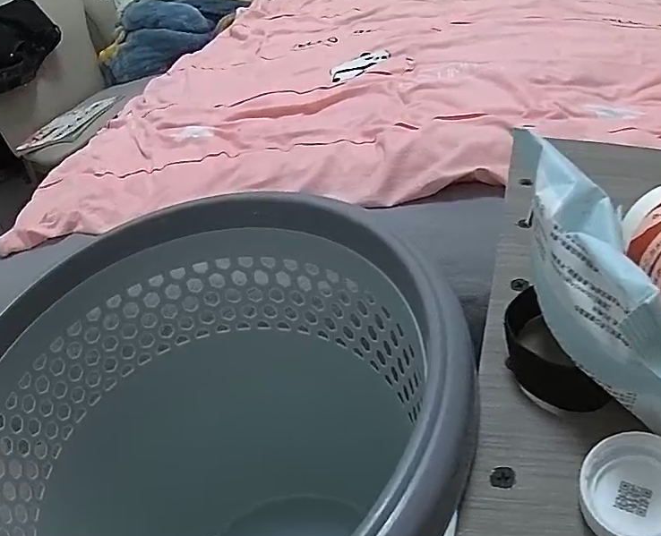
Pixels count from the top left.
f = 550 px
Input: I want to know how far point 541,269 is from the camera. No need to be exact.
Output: Maybe 17 centimetres.
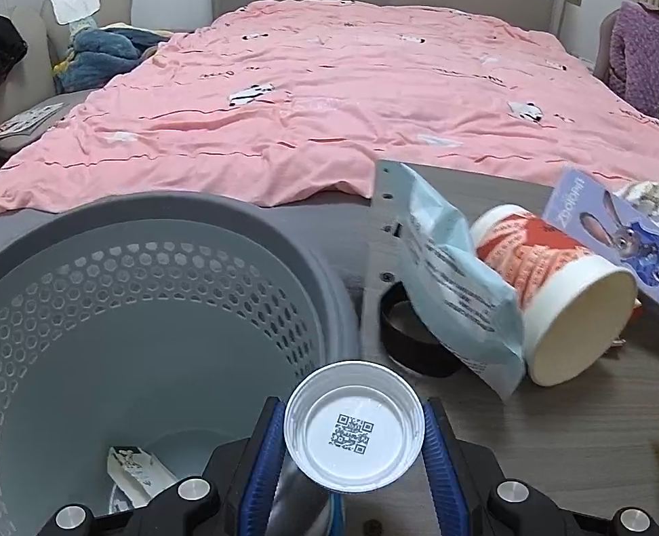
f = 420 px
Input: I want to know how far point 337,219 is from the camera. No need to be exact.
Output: Maybe 51 centimetres.
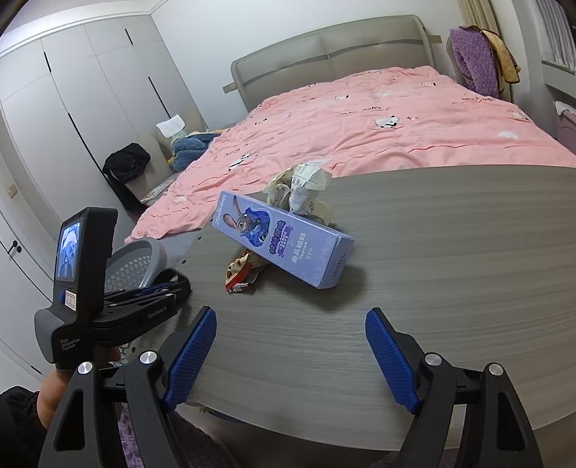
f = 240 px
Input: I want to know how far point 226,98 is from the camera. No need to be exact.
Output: Maybe 233 centimetres.
